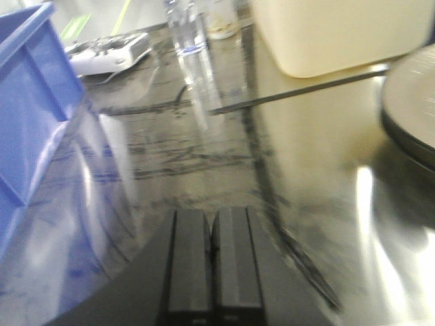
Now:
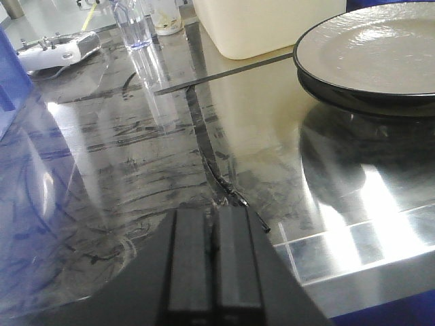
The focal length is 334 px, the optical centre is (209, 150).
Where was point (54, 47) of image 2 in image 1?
[106, 53]
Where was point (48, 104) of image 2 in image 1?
[99, 115]
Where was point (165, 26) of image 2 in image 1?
[219, 29]
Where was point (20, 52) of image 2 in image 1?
[72, 55]
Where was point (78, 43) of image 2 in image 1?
[131, 47]
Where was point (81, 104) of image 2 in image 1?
[132, 118]
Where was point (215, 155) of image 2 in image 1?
[277, 200]
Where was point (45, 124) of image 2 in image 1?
[97, 139]
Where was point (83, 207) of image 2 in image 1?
[136, 246]
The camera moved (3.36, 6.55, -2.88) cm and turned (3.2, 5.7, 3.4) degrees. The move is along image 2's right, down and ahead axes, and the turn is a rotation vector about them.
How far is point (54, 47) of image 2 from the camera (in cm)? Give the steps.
In image 1: (106, 53)
Lens distortion: small
Corrected for the turn = (106, 53) rotated by (-3.2, -5.7, -3.4) degrees = (65, 77)
Parallax in y = 77 - 47 = 30 px
Pixels from centre = 77 - 150 = -73 px
Depth = (focal length * move down - pixels from centre * move ahead) / parallax = (334 * 6.55 - (-73) * (-2.88)) / 30 = (2187.7 - 210.24) / 30 = 1977.46 / 30 = 65.9 cm
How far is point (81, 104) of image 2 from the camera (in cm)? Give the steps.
In image 1: (132, 118)
Lens distortion: small
Corrected for the turn = (132, 118) rotated by (-3.2, -5.7, -3.4) degrees = (95, 142)
Parallax in y = 142 - 104 = 38 px
Pixels from centre = 142 - 150 = -8 px
Depth = (focal length * move down - pixels from centre * move ahead) / parallax = (334 * 6.55 - (-8) * (-2.88)) / 38 = (2187.7 - 23.04) / 38 = 2164.66 / 38 = 57.0 cm
